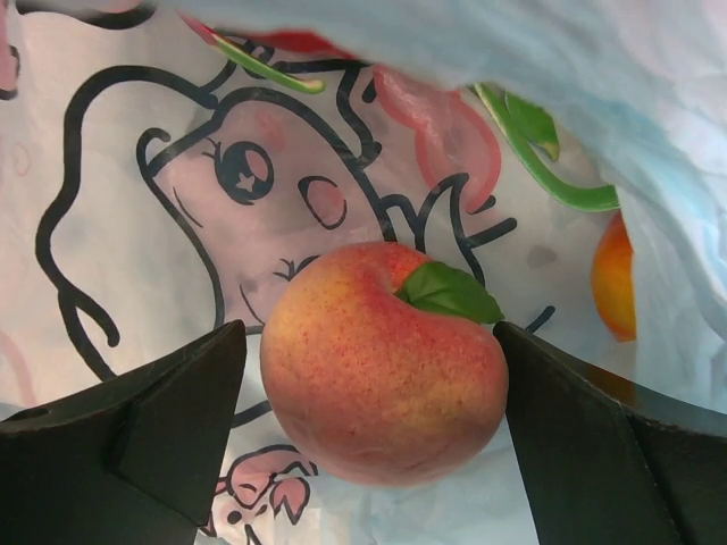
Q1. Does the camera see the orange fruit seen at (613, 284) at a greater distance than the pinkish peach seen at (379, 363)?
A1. yes

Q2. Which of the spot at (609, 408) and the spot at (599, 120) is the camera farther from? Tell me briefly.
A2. I'd go with the spot at (599, 120).

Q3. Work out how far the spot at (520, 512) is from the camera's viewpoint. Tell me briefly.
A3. 191 millimeters.

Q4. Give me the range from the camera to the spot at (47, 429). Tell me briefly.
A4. Maybe 61 millimeters.

